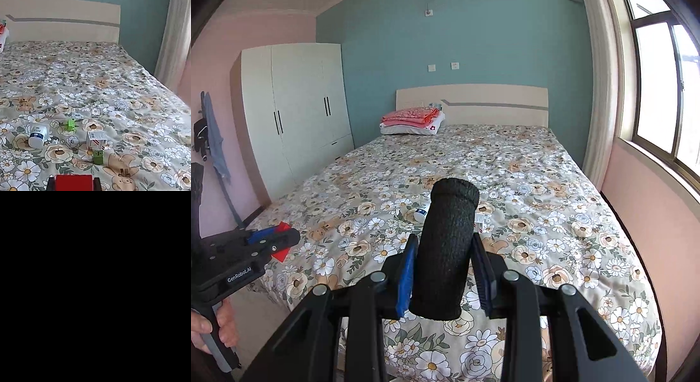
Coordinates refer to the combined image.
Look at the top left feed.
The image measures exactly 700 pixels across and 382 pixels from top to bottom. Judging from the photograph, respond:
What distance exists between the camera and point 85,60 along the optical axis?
5.268 feet

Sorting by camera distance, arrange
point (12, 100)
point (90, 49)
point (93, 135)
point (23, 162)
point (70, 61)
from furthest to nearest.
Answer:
point (90, 49) > point (70, 61) > point (12, 100) > point (93, 135) > point (23, 162)

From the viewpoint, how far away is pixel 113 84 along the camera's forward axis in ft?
3.970

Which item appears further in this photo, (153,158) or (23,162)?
(153,158)

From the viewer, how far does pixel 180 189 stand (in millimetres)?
517

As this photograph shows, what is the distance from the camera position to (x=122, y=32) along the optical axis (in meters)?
2.272

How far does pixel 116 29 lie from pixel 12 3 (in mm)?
1149

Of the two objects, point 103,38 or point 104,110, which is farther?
point 103,38

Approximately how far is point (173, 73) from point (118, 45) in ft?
2.134

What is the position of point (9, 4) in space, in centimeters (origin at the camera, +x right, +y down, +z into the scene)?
(-85.3, -98.7, 187.8)

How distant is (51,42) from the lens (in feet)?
6.554

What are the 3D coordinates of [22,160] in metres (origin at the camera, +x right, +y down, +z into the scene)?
(-0.209, 0.181, 0.540)

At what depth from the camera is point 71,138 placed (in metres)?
0.676

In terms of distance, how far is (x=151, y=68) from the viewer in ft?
8.185

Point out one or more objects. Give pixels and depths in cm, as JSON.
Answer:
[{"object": "small carton", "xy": [96, 141], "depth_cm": 64.9}, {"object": "white bottle", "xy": [37, 134], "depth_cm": 59.2}]

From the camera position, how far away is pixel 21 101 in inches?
34.32

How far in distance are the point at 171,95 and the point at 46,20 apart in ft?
4.894

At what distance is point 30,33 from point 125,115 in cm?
158.8
